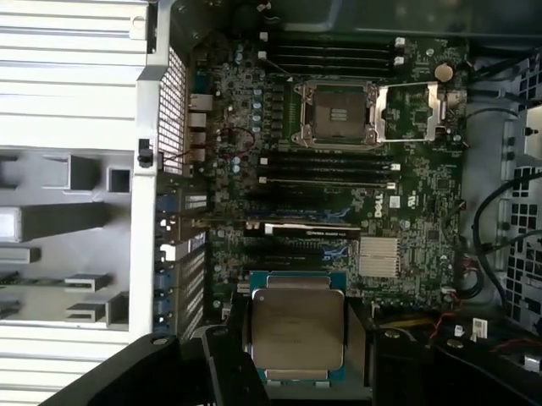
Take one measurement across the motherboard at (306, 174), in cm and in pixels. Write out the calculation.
Actual size ≈ 29.3 cm
Edges: (202, 175), (461, 173)
Size in pixels = sqrt((461 - 202)^2 + (175 - 173)^2) = 259 px
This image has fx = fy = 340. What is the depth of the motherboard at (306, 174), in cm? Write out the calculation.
Distance = focal length * actual size / size in pixels = 340 * 29.3 / 259 = 38.5 cm
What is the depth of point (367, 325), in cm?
12.4
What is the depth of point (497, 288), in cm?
35.3
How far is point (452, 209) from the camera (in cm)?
37.6
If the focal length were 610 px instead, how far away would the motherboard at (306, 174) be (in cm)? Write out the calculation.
Distance = focal length * actual size / size in pixels = 610 * 29.3 / 259 = 69.0 cm
